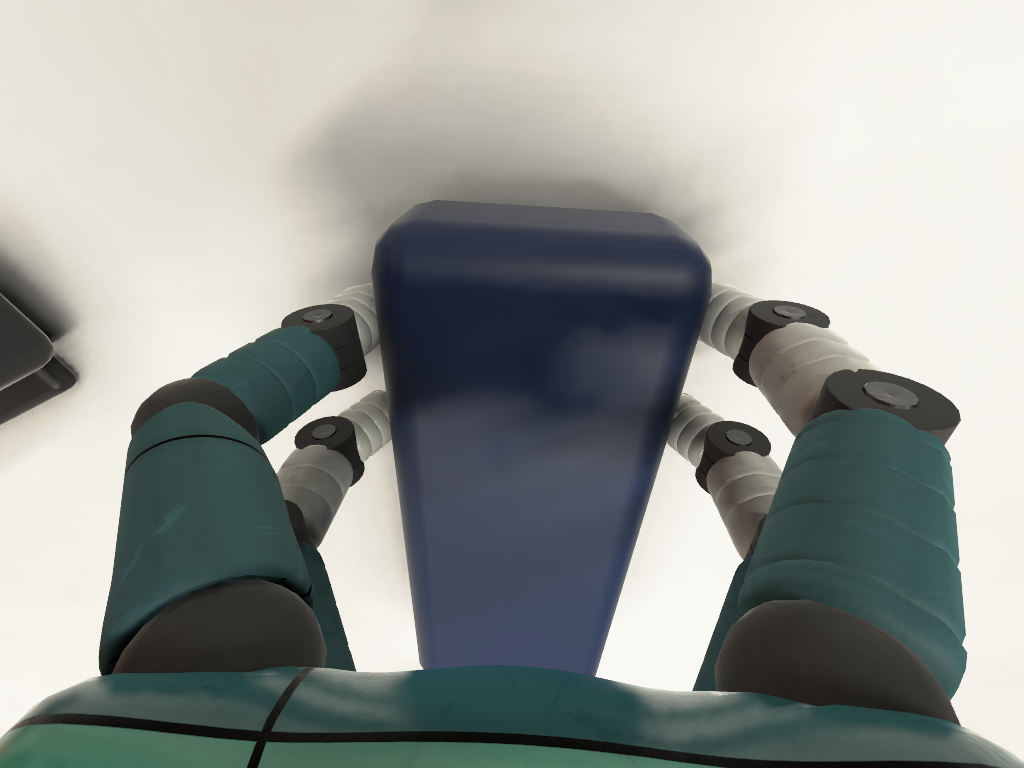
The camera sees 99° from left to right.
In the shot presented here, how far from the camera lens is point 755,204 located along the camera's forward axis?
0.437 ft

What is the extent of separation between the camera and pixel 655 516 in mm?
206

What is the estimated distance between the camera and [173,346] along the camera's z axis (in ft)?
0.559

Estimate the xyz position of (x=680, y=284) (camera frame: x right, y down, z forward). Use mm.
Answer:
(38, -22, 100)

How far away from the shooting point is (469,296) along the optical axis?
0.102 m

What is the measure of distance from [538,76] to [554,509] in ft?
0.407

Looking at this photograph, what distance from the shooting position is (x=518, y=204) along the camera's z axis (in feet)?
0.448

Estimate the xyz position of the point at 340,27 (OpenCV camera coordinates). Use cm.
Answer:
(-4.5, -9.3, 11.6)

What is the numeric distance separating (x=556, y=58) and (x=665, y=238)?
5.9cm

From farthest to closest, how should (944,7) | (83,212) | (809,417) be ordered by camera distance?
(83,212) → (944,7) → (809,417)

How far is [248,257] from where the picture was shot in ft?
0.492

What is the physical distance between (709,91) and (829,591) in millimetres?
127

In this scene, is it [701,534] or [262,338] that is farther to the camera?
[701,534]

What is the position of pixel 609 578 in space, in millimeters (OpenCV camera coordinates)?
(35, 69, 157)

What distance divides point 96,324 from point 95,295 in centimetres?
1.3

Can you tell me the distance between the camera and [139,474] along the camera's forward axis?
60 mm

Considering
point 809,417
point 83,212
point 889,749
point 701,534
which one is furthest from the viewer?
point 701,534

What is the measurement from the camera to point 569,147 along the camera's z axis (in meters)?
0.128

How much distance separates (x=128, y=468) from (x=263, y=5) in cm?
12.1

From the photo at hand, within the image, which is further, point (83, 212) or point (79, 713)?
point (83, 212)

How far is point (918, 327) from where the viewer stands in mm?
151

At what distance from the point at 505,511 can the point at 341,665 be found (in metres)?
0.070

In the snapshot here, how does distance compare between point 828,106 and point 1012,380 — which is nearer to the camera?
point 828,106
